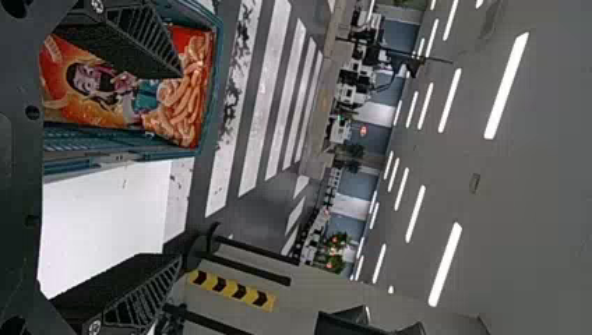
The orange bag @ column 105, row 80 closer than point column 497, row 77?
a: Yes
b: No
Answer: a
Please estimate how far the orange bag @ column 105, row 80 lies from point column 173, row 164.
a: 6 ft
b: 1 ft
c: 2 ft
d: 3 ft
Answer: a
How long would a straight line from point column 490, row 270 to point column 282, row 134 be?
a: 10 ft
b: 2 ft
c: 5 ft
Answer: a
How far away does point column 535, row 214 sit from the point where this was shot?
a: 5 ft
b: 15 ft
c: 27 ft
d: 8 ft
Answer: d
